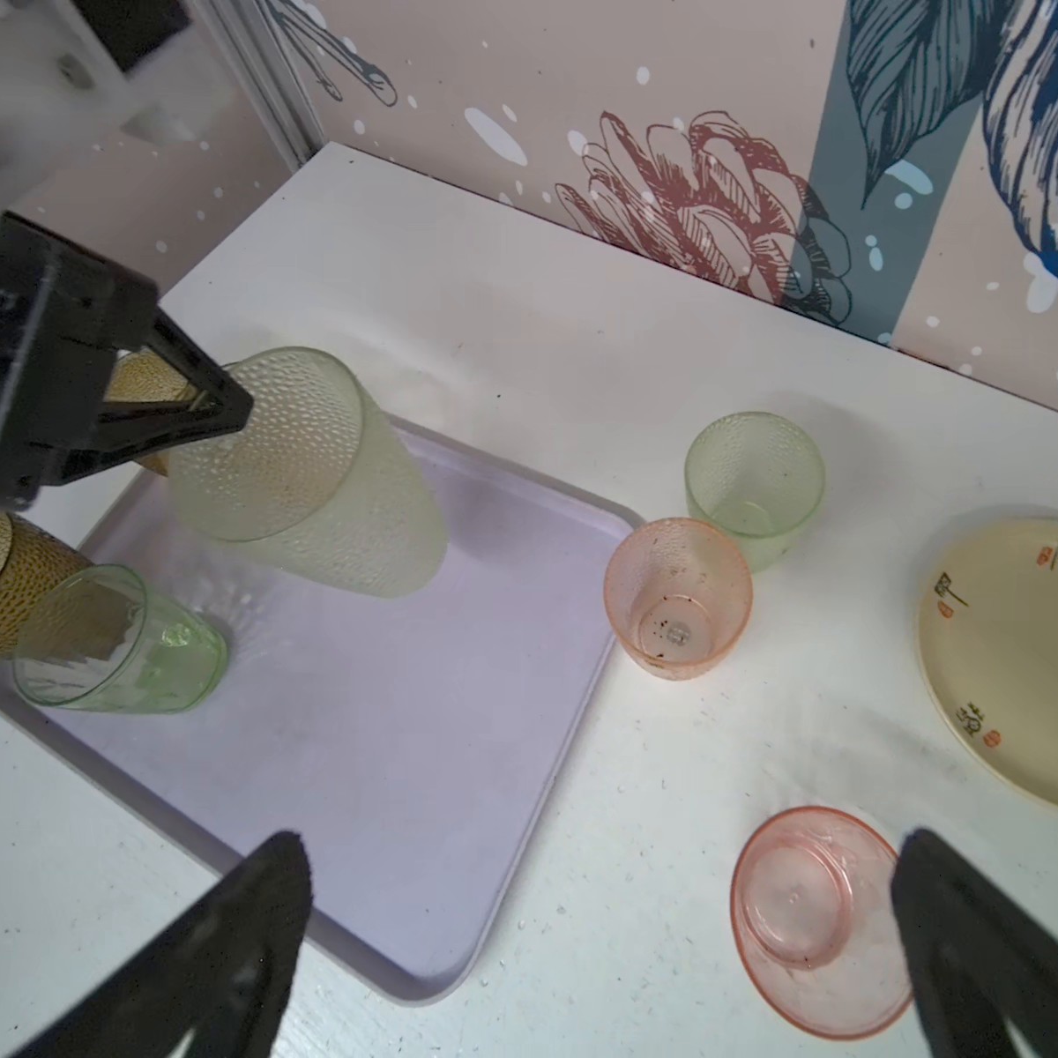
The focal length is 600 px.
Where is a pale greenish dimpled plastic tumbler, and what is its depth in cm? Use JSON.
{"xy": [144, 644], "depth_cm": 31.5}
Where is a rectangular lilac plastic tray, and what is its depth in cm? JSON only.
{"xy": [379, 733], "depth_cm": 35.6}
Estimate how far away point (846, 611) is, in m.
0.359
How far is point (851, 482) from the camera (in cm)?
39.5
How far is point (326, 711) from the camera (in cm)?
36.5
